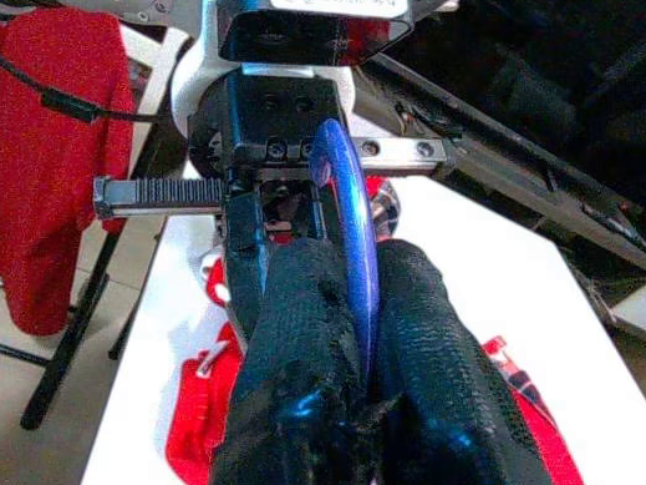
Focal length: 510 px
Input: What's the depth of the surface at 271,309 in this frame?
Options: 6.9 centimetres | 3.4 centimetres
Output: 6.9 centimetres
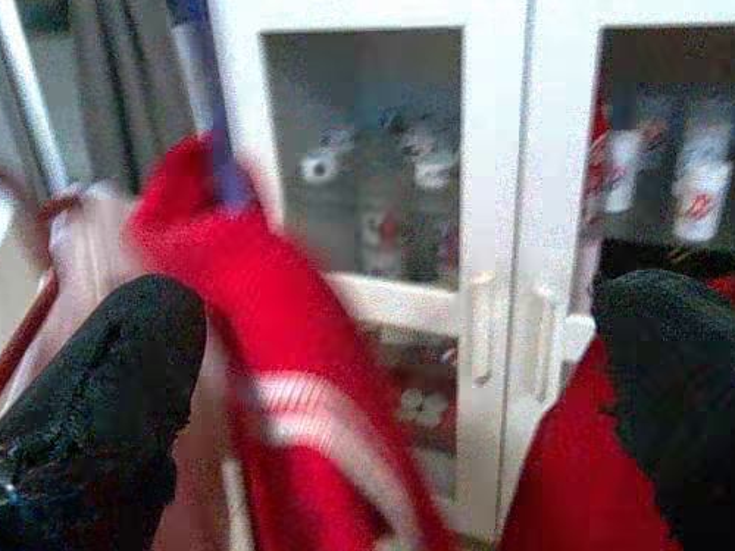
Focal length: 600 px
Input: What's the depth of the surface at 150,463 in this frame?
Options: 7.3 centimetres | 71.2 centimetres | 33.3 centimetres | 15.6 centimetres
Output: 7.3 centimetres
